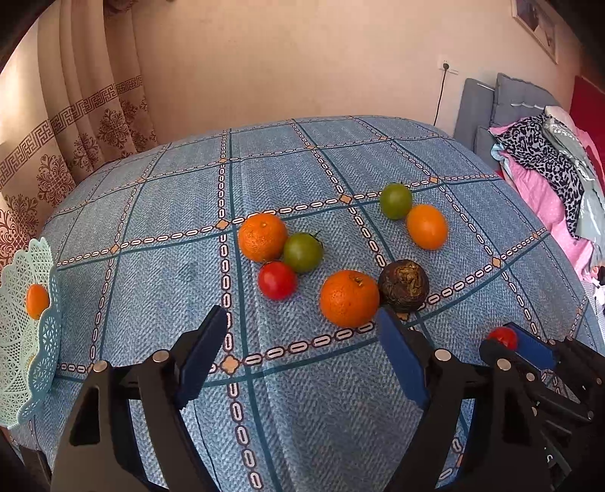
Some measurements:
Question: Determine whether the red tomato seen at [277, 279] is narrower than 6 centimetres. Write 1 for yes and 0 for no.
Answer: 1

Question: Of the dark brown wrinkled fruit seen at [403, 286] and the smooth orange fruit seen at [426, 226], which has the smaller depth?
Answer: Of the dark brown wrinkled fruit seen at [403, 286] and the smooth orange fruit seen at [426, 226], the camera is closer to the dark brown wrinkled fruit.

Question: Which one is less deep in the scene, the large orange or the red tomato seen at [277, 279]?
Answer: Of the red tomato seen at [277, 279] and the large orange, the one nearer the lens is the large orange.

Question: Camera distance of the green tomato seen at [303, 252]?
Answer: The camera is separated from the green tomato seen at [303, 252] by 16.6 centimetres.

